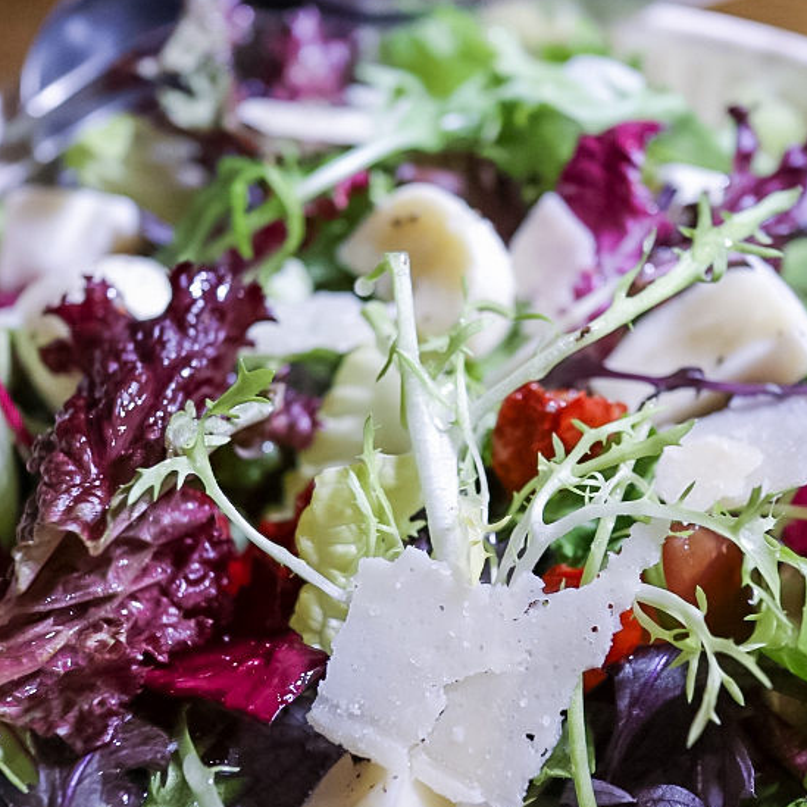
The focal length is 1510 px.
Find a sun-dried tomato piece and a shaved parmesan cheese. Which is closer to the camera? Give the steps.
Sun-dried tomato piece: at (541, 427), depth ≈ 22.3 cm
Shaved parmesan cheese: at (468, 668), depth ≈ 19.1 cm
Comparison: 19.1 < 22.3
Closer: shaved parmesan cheese
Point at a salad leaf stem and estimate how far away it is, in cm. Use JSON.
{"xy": [429, 434], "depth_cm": 20.7}
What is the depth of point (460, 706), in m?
0.193
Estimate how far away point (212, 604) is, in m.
0.218
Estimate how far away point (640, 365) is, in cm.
24.9
